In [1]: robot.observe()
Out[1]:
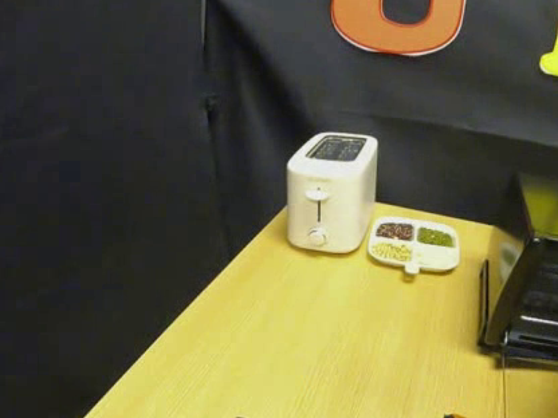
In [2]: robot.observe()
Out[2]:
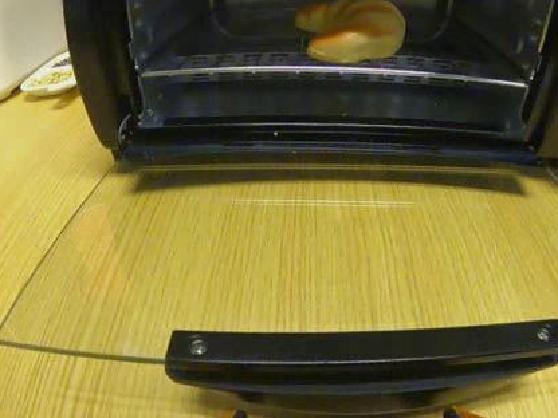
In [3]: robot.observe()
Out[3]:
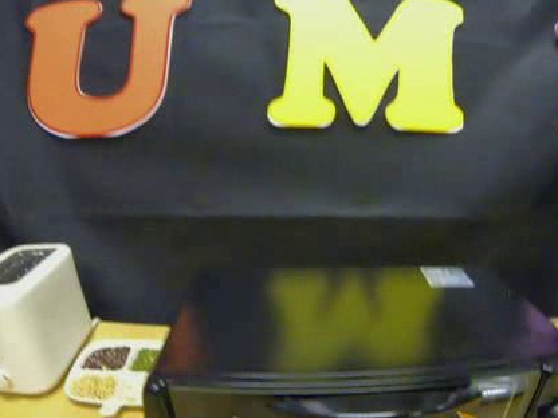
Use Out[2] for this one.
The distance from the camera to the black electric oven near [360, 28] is 234 mm.
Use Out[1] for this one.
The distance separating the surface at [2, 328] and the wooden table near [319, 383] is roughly 588 mm.
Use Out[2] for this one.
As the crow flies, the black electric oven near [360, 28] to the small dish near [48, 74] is 378 mm.
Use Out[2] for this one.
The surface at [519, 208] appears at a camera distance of 219 mm.
